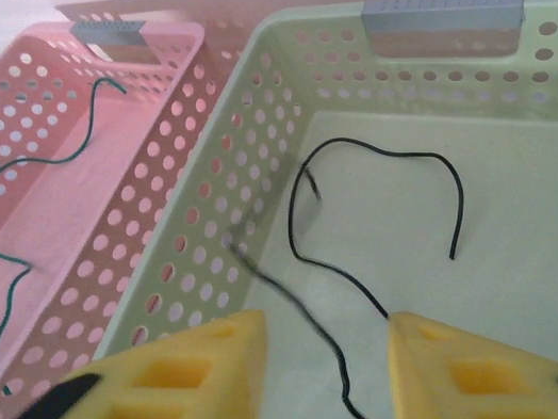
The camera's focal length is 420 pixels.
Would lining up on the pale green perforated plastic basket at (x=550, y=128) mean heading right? yep
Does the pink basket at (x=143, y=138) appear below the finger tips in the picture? nope
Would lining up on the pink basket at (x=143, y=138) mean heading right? nope
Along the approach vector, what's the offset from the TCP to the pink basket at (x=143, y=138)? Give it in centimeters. approximately 14.7 centimeters
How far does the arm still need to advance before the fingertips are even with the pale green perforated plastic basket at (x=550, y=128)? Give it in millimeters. approximately 162 millimeters
